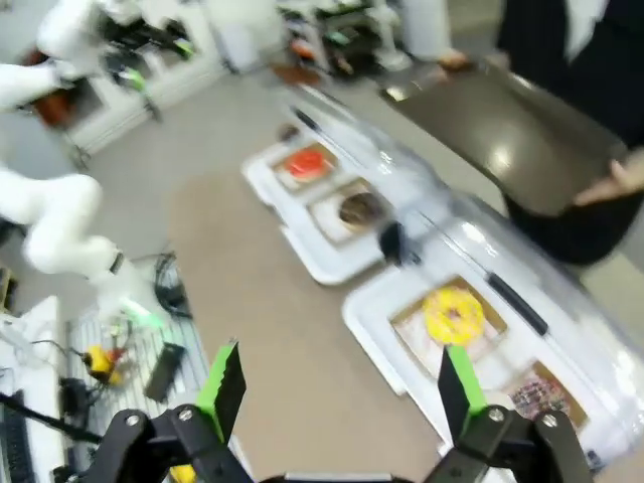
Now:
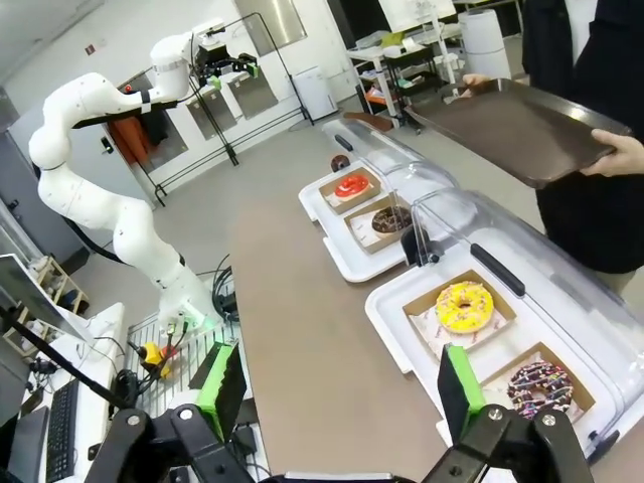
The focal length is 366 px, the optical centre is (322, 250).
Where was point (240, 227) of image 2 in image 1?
[181, 210]
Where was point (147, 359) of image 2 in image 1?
[94, 367]
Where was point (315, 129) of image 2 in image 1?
[243, 84]
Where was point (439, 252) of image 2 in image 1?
[419, 252]
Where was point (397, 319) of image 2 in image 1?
[382, 330]
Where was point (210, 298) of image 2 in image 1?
[153, 291]
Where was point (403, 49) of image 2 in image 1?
[340, 4]
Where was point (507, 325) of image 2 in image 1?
[499, 337]
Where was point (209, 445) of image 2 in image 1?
on the gripper
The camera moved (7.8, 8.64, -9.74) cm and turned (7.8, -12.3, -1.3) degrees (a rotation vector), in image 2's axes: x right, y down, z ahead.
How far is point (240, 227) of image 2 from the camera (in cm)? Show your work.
In image 1: (181, 210)
Lens distortion: too large to triangulate
Estimated depth ≈ 107.7 cm
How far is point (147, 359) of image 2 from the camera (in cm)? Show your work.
In image 1: (94, 367)
Lens distortion: too large to triangulate
Estimated depth ≈ 89.9 cm
